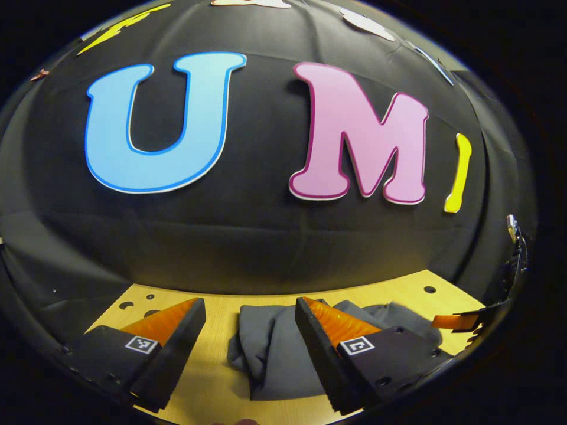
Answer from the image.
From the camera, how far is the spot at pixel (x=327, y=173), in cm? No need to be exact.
32cm, roughly.
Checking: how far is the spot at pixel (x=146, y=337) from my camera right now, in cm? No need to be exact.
Somewhere near 6cm.
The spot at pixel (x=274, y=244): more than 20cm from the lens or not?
Yes.
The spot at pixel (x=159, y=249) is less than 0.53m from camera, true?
Yes.
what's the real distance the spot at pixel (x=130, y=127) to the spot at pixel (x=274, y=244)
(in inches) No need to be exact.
Estimated: 15in.
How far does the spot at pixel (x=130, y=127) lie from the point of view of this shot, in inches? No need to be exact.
Approximately 9in.
